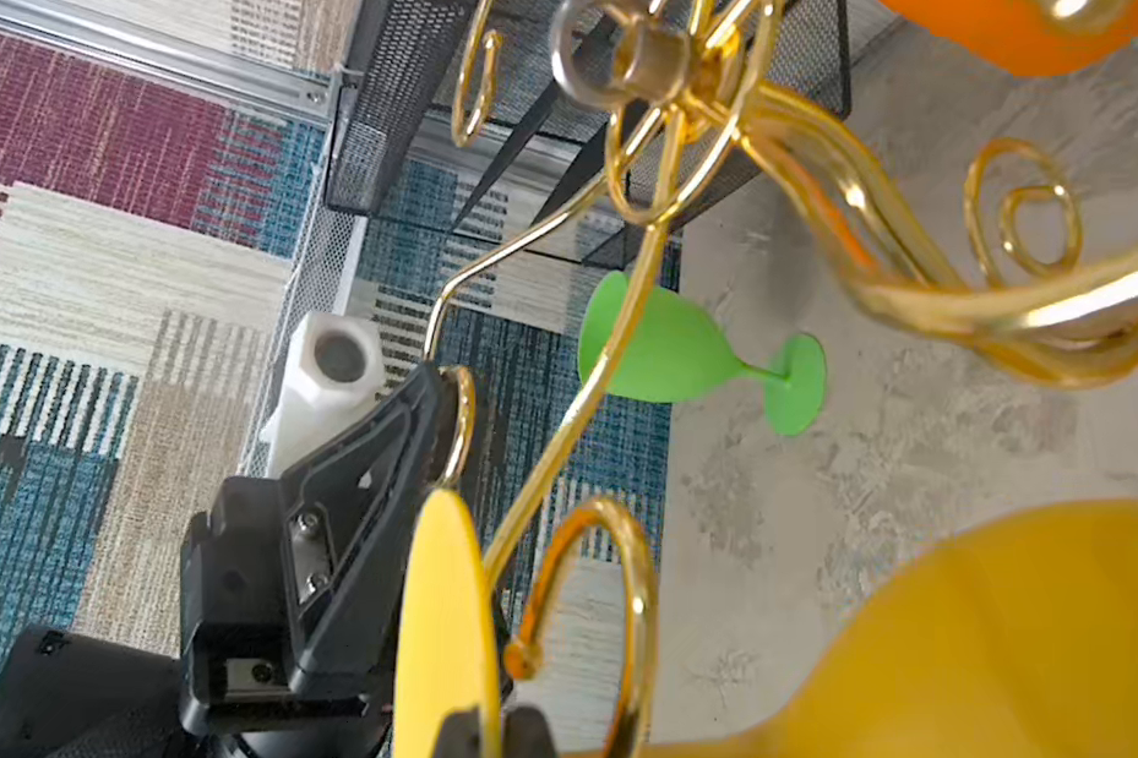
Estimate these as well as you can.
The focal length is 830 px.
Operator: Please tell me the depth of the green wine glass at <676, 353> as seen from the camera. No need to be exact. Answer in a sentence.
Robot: The distance between the lens and the green wine glass at <676, 353> is 23 in.
